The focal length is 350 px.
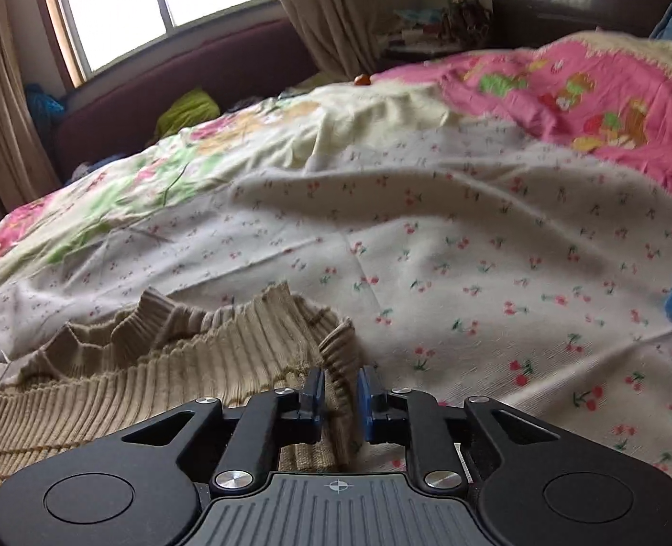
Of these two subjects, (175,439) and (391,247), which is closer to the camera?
(175,439)

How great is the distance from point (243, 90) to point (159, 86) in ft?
1.59

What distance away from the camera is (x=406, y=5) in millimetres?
1494

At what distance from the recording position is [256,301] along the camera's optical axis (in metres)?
0.23

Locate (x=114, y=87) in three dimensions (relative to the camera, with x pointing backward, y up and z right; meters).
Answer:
(-1.613, 1.116, -1.316)

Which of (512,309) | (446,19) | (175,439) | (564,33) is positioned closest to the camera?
(175,439)

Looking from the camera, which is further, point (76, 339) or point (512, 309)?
point (76, 339)

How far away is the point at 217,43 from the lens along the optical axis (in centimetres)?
155.2

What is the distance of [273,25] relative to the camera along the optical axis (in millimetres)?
1542

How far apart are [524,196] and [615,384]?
0.18 meters

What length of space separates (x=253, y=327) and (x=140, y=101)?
1979 mm

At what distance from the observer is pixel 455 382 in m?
0.17

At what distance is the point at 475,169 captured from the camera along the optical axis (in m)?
0.29

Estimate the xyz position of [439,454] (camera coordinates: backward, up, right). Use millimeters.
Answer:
(-63, -36, 21)

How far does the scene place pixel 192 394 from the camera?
0.20m

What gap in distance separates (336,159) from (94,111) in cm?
197.7

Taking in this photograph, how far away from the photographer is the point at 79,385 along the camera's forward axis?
22.0cm

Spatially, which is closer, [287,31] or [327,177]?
[327,177]

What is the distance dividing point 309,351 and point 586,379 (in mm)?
150

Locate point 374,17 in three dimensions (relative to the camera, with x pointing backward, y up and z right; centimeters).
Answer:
(-146.6, 129.5, 18.8)

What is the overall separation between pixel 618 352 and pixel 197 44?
2.20m

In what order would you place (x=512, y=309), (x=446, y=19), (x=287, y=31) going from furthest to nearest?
(x=287, y=31)
(x=446, y=19)
(x=512, y=309)

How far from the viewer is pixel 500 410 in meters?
0.08
